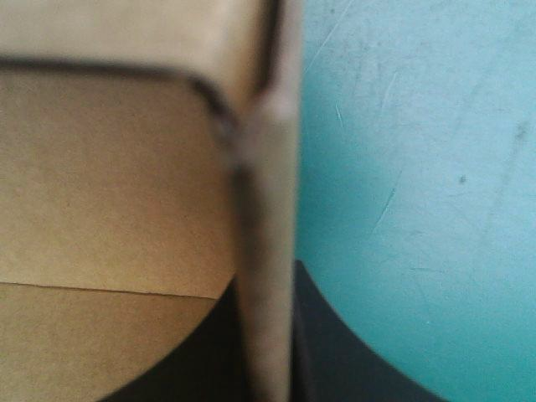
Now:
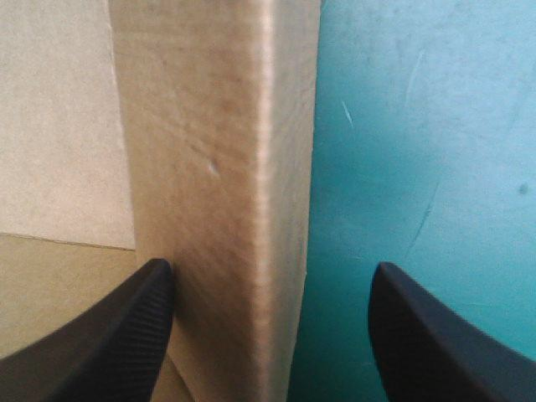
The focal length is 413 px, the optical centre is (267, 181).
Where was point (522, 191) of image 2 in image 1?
[461, 181]
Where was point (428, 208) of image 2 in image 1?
[393, 191]
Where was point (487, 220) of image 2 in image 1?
[436, 202]
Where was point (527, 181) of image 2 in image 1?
[466, 174]
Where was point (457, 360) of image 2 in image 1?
on the gripper
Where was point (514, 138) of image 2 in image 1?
[457, 141]
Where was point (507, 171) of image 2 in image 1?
[451, 165]
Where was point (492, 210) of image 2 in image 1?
[440, 195]
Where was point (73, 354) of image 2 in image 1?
on the gripper
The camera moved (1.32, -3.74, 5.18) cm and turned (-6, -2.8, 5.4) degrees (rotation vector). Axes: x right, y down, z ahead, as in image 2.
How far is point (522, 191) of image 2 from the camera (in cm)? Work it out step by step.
In image 1: (461, 181)
Lens distortion: small
Without the rotation = (461, 181) rotated by (6, 2.8, -5.4) degrees = (485, 117)
Disparity in y = 117 - 191 = -74 px
Pixels from centre = 117 - 181 = -64 px
Depth = (focal length * move down - pixels from centre * move ahead) / disparity = (413 * (-3.74) - (-64) * 5.18) / (-74) = (-1544.62 - (-331.52)) / (-74) = -1213.1 / (-74) = 16.4 cm
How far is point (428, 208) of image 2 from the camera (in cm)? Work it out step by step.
In image 1: (393, 191)
Lens distortion: small
Without the rotation = (393, 191) rotated by (6, 2.8, -5.4) degrees = (414, 134)
Disparity in y = 134 - 208 = -74 px
Pixels from centre = 134 - 181 = -47 px
Depth = (focal length * move down - pixels from centre * move ahead) / disparity = (413 * (-3.74) - (-47) * 5.18) / (-74) = (-1544.62 - (-243.46)) / (-74) = -1301.16 / (-74) = 17.6 cm
